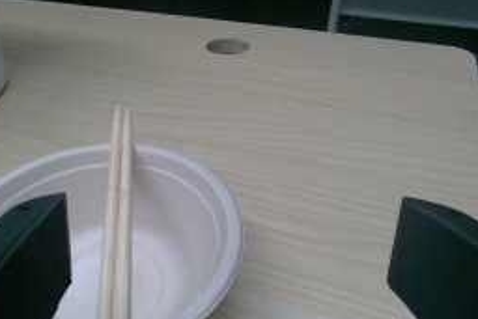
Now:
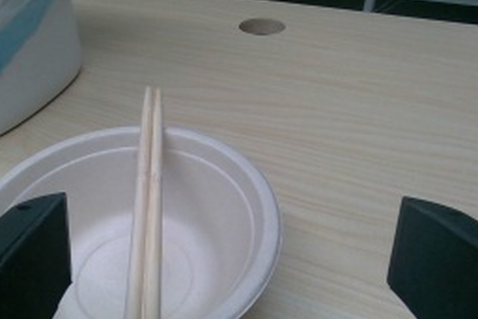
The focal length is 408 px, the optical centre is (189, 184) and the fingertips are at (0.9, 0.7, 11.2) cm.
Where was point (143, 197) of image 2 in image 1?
[114, 210]
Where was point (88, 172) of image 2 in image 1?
[60, 189]
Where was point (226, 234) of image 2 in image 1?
[194, 243]
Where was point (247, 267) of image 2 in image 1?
[212, 272]
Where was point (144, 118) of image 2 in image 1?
[114, 136]
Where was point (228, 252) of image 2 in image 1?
[195, 260]
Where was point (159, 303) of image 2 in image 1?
[130, 308]
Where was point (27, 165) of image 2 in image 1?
[1, 183]
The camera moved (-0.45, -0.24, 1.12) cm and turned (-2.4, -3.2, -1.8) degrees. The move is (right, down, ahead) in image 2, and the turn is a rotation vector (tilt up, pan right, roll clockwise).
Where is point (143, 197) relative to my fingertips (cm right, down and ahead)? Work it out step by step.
In image 1: (114, 210)
Lens distortion: small
With the camera's turn undone = (114, 210) rotated by (2.4, 3.2, 1.8) degrees = (137, 191)
Parallax in x = 137 - 143 = -6 px, too small to triangulate
Estimated depth ≈ 17.0 cm
Right of the camera = (x - centre x) · depth / focal length = (143 - 189) · 17.0 / 408 = -1.9 cm
Down from the camera = (y - centre y) · depth / focal length = (197 - 184) · 17.0 / 408 = 0.5 cm
Offset = (right, down, depth) - fingertips = (-1.9, 0.5, 17.0) - (0.9, 0.7, 11.2) = (-2.8, -0.2, 5.8) cm
Between the fingers? no
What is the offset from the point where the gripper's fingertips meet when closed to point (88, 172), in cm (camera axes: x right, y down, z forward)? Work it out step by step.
In image 1: (60, 189)
Lens distortion: small
With the camera's turn undone = (60, 189) rotated by (2.4, 3.2, 1.8) degrees = (85, 168)
Parallax in y = 168 - 172 = -4 px, too small to triangulate
Estimated depth ≈ 21.4 cm
Right of the camera = (x - centre x) · depth / focal length = (88 - 189) · 21.4 / 408 = -5.3 cm
Down from the camera = (y - centre y) · depth / focal length = (172 - 184) · 21.4 / 408 = -0.6 cm
Offset = (right, down, depth) - fingertips = (-5.3, -0.6, 21.4) - (0.9, 0.7, 11.2) = (-6.2, -1.3, 10.2) cm
Between the fingers? no
